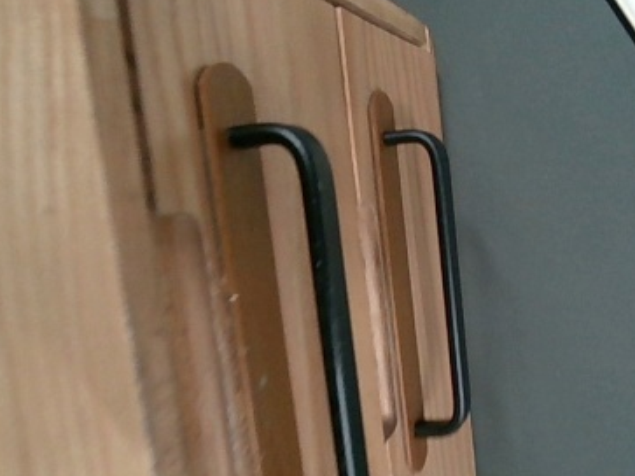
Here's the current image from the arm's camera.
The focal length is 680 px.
* **matching handle visible:** Yes.
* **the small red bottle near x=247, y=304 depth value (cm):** No small red bottle in view.
